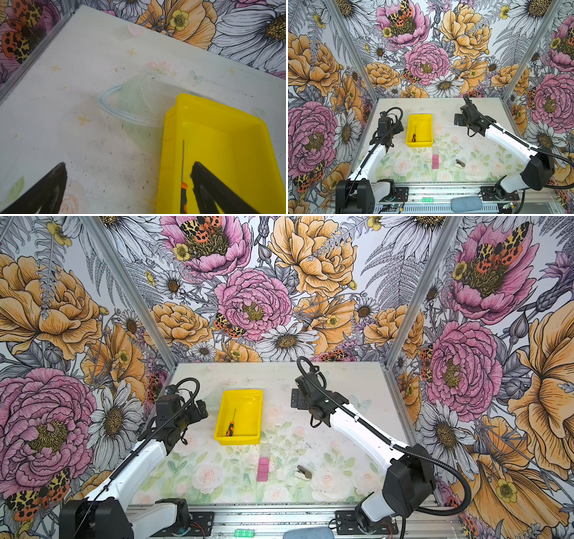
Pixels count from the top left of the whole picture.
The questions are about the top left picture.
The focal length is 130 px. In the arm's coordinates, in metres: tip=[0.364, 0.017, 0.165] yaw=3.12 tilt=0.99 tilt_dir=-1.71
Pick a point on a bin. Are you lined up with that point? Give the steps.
Bin: at (228, 138)
Where the gripper would land if lowered straight down: (114, 174)
Offset right in the image ≈ 0.256 m
Offset up in the image ≈ 0.066 m
Image right, in the arm's axes = (cos(yaw), sin(yaw)) = (cos(3.12), sin(3.12)) = (-1.000, 0.022)
Image up, in the arm's axes = (-sin(yaw), cos(yaw)) = (-0.022, -1.000)
Move = offset right × image right + offset up × image up = 0.256 × (-1.000, 0.022) + 0.066 × (-0.022, -1.000) = (-0.257, -0.060) m
New position = tip + move = (0.364, 0.017) + (-0.257, -0.060) = (0.107, -0.043) m
Distance to move = √((-0.257)² + (-0.060)²) = 0.264 m
Lined up (within 0.02 m)? 0.264 ≥ 0.02, so no
